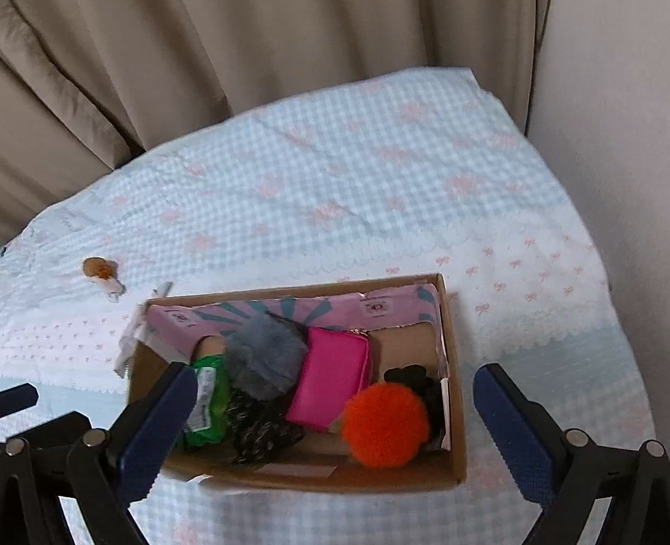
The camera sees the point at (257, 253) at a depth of 43 centimetres.
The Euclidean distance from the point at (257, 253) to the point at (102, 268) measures 30 centimetres.
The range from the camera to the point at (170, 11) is 45 centimetres.
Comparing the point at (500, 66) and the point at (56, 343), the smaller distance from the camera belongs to the point at (56, 343).
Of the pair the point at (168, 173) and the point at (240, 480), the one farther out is the point at (168, 173).
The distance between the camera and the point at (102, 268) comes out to 46 centimetres.
